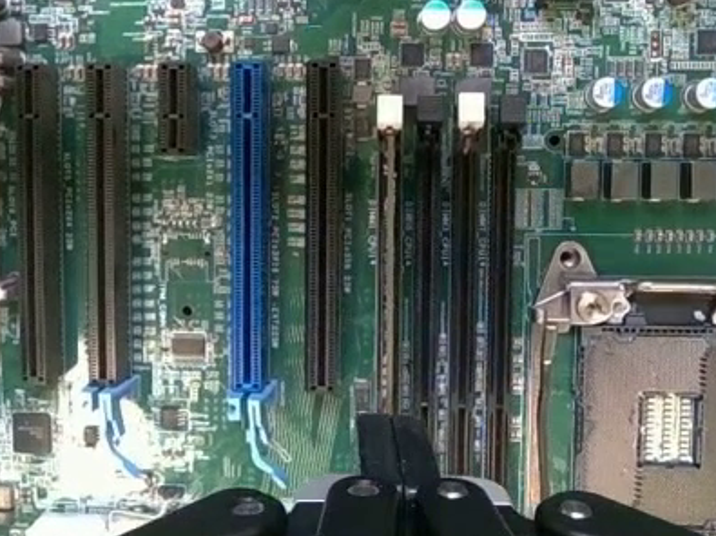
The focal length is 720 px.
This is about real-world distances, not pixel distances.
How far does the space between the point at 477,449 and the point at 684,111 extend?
0.356ft

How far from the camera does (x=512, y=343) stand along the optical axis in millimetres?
201

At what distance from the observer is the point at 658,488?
0.203m

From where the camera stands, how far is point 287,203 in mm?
200

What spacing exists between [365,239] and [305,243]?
0.017 metres

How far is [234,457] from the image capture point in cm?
21.0

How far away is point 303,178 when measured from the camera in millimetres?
199

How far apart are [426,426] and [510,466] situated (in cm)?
2.6

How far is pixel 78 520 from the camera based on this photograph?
0.212m

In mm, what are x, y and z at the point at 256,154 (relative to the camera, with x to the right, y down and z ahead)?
(-28, -31, 193)

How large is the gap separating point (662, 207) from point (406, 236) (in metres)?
0.070

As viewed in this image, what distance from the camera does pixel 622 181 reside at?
190 mm

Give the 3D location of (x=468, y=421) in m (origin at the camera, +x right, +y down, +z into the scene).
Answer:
(0.031, 0.042, 0.203)

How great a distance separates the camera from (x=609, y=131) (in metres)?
0.193

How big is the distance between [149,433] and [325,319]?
0.207ft

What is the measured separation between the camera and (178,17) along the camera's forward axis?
0.195 m

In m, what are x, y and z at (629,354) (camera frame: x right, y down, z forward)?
(0.074, 0.023, 0.199)

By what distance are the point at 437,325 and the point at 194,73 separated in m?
0.097
